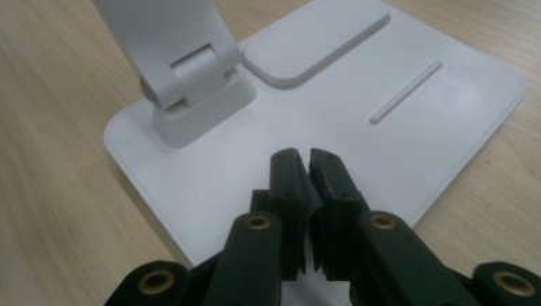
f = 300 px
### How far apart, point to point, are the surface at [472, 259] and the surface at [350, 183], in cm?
About 7.2 cm, straight-line.

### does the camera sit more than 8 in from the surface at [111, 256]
No.

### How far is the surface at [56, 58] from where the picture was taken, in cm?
Its depth is about 18.9 cm.

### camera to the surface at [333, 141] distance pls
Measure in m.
Depth: 0.125 m.

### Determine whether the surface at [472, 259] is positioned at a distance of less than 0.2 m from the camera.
Yes.

